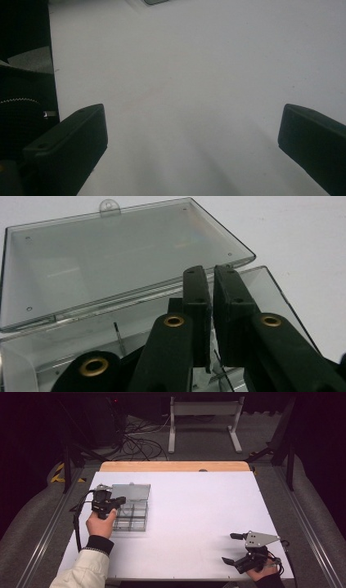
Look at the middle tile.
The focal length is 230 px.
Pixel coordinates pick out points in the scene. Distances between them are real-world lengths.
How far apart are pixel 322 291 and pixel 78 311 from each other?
0.759ft

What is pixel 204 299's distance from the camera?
85 mm

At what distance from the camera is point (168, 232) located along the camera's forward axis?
245 millimetres

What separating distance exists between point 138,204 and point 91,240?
71 mm

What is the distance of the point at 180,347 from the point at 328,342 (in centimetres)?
20.1

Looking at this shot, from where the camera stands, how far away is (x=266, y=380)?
0.068 metres

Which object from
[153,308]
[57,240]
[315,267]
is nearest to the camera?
[153,308]

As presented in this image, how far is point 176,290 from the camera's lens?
17.5 cm

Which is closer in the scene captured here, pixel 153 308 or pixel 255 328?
pixel 255 328

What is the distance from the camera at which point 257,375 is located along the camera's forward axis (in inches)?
2.90

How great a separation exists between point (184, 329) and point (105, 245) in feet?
0.587

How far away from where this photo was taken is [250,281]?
0.629 ft

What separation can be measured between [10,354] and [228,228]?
8.87 inches

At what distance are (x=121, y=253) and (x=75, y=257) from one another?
41 mm

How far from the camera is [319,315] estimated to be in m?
0.217

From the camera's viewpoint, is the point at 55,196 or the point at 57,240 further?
the point at 55,196

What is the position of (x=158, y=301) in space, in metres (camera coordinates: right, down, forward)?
(-0.011, 0.006, 0.177)

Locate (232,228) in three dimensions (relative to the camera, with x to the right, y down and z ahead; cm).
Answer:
(6.8, -7.4, 26.0)

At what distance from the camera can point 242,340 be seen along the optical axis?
0.083 meters

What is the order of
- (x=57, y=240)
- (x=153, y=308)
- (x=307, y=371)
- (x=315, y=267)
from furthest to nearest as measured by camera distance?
(x=315, y=267) → (x=57, y=240) → (x=153, y=308) → (x=307, y=371)

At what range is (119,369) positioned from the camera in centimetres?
6.3

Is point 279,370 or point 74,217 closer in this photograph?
point 279,370

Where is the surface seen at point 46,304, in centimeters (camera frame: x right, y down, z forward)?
(-10.0, 0.9, 19.3)
